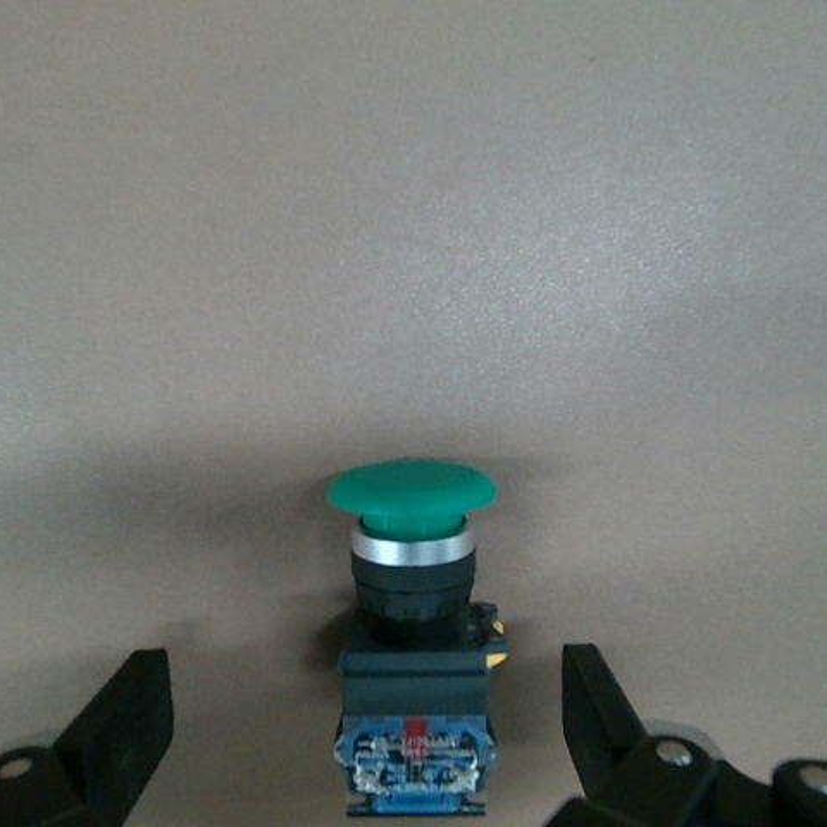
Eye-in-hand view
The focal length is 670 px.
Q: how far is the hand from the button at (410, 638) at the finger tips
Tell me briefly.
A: 1.8 centimetres in a straight line.
